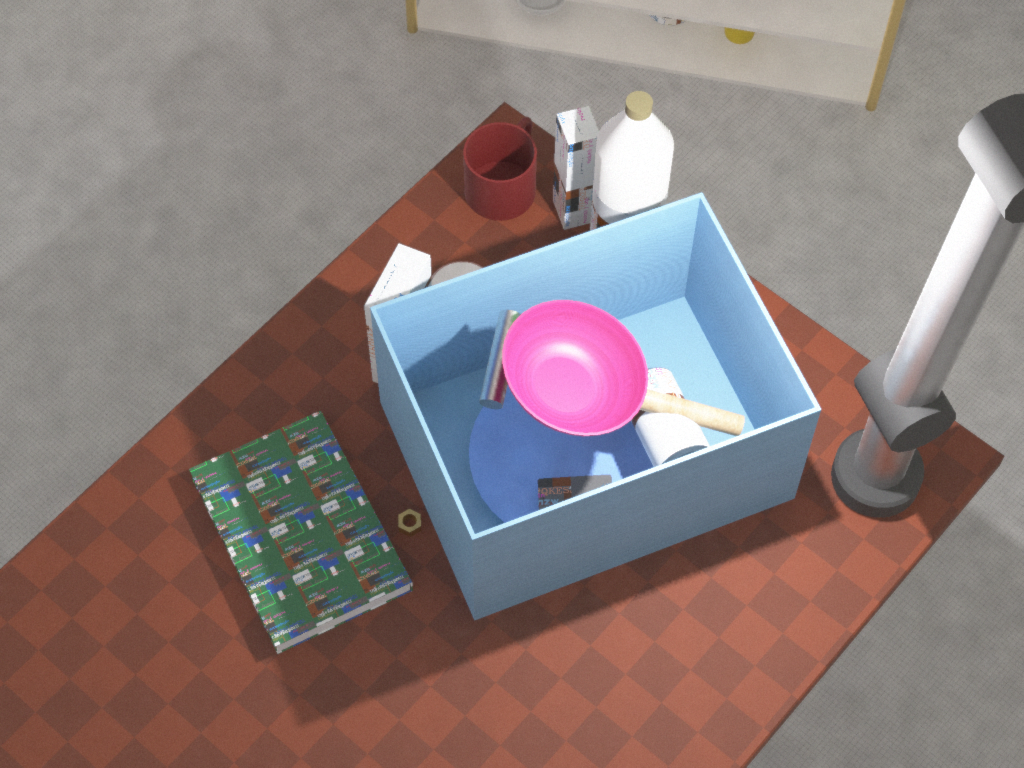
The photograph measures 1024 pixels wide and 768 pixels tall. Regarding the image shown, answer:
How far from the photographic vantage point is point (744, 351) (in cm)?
230.9

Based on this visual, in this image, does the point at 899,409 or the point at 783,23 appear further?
the point at 783,23

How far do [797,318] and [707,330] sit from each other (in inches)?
4.66

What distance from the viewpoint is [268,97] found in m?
3.602

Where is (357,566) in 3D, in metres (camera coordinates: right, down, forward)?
(-0.174, 0.205, 2.264)

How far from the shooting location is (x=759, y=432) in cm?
212.8

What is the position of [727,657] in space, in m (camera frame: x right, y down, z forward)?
(0.240, 0.304, 2.240)

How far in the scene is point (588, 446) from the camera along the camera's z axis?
2.358m

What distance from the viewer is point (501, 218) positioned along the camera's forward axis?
2512 mm

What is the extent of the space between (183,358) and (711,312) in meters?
1.243

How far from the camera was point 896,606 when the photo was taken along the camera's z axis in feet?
10.298

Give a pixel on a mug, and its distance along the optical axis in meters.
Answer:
(500, 170), 2.548 meters

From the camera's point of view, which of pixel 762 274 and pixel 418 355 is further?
pixel 762 274

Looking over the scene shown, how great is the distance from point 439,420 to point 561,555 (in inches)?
10.58

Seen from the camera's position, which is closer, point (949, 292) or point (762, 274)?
point (949, 292)

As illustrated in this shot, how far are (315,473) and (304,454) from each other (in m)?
0.028

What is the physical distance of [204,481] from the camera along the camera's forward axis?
231.3 centimetres

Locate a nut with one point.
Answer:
[406,516]

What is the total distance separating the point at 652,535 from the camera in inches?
88.81
